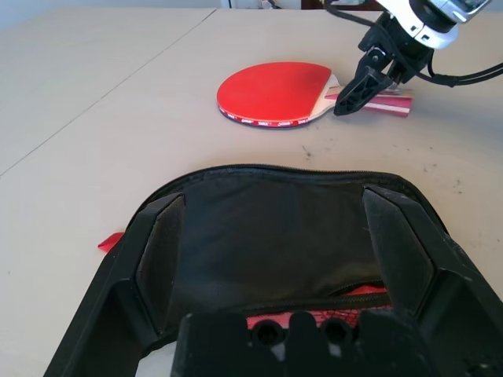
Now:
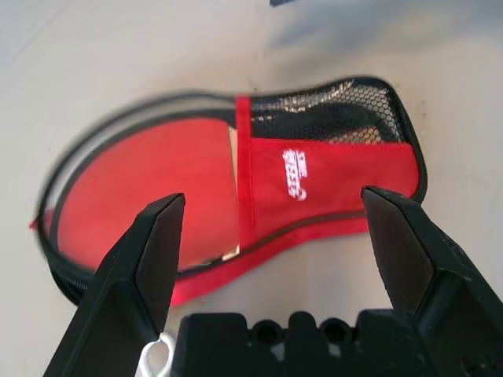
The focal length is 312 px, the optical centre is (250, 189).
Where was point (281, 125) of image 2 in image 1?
[321, 191]
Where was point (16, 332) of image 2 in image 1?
hidden
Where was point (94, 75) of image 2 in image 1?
[151, 131]
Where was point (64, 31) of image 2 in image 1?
[127, 91]
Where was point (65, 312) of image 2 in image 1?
hidden
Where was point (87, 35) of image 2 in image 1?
[147, 97]
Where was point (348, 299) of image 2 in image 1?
hidden
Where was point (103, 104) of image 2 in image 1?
[158, 156]
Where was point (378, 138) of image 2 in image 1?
hidden
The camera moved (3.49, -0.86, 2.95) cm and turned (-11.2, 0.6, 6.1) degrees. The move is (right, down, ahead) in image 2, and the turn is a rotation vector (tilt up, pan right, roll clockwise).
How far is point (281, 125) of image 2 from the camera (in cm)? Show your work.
In image 1: (321, 191)
Lens distortion: small
Corrected for the turn = (321, 191) rotated by (11.2, -0.6, -6.1) degrees = (315, 122)
Parallax in x = 315 - 281 = 34 px
Pixels from centre = 315 - 250 = 65 px
Depth = (focal length * move right - pixels from centre * move ahead) / parallax = (312 * 3.49 - 65 * 2.95) / 34 = (1088.88 - 191.75) / 34 = 897.13 / 34 = 26.4 cm
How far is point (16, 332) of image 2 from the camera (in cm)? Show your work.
In image 1: hidden, so can't triangulate
Depth by eye ~ 21.7 cm
